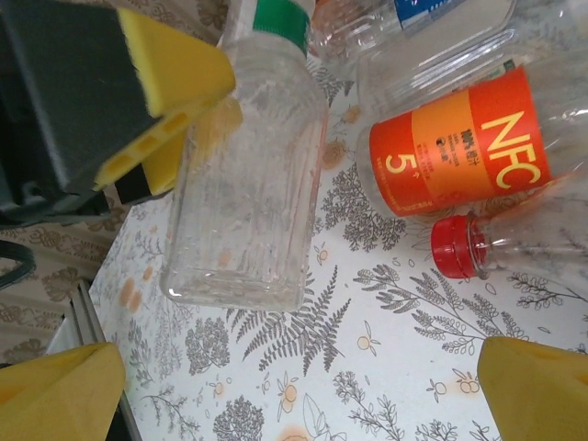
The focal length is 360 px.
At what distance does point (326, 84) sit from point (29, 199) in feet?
0.96

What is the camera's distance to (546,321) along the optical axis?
0.539ft

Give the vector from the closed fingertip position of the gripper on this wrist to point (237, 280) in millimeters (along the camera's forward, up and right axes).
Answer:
(41, 13, -23)

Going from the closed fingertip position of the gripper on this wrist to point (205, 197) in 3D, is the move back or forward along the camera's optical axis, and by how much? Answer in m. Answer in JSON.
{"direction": "forward", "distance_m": 0.039}

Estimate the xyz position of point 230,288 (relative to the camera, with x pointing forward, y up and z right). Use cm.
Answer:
(13.4, -2.6, -2.5)

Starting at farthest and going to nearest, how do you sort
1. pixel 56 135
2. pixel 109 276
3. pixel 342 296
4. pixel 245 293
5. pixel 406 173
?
pixel 109 276
pixel 342 296
pixel 406 173
pixel 245 293
pixel 56 135

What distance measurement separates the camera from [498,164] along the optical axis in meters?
0.16

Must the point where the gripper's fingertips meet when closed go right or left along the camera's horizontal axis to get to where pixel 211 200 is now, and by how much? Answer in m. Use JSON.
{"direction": "left", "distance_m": 0.033}

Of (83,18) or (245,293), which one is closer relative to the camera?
(83,18)

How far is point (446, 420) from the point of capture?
0.18m

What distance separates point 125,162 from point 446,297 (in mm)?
173

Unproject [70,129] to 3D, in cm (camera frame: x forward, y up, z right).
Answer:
(10.5, 2.7, -6.7)

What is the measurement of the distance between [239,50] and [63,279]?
0.64m

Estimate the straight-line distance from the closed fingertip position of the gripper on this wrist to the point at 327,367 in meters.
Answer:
0.15

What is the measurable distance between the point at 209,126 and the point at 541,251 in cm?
16.7

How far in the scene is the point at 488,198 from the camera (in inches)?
6.94

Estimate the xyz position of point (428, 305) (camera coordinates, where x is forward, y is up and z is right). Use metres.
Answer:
(0.204, -0.049, 0.075)

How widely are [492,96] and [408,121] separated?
39mm

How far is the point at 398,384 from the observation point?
19.9cm

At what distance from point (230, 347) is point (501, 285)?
217mm

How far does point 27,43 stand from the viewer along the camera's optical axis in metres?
0.10

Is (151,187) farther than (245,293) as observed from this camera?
Yes

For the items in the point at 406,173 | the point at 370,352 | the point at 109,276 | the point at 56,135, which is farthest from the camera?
the point at 109,276

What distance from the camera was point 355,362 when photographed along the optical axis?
222 millimetres

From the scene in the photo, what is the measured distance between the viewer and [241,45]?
148 millimetres

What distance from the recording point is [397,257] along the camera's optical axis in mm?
229

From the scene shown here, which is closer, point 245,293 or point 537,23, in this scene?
point 245,293
